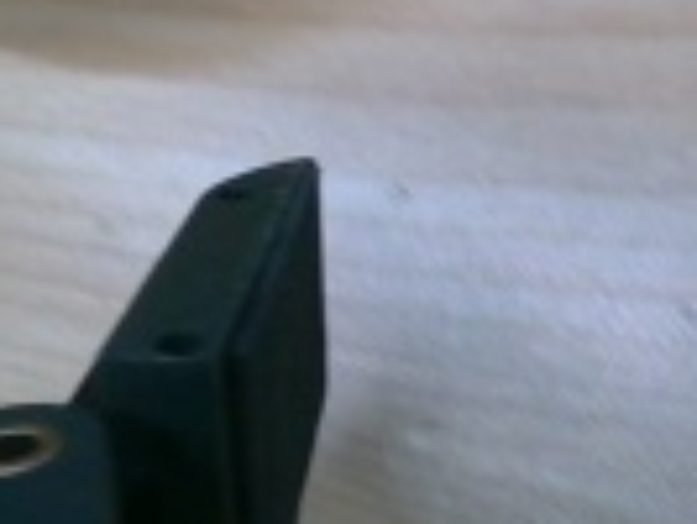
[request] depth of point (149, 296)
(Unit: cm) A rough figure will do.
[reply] It's roughly 8 cm from the lens.
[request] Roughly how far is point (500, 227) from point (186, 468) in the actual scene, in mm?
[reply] Approximately 57 mm.
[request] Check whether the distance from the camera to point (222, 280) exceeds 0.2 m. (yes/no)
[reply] No.
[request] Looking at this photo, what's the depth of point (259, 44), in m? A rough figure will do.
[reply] Estimated at 0.14 m.
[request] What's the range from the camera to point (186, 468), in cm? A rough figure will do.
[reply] About 7 cm.
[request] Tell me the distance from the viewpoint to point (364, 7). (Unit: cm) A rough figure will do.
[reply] It's about 14 cm away.
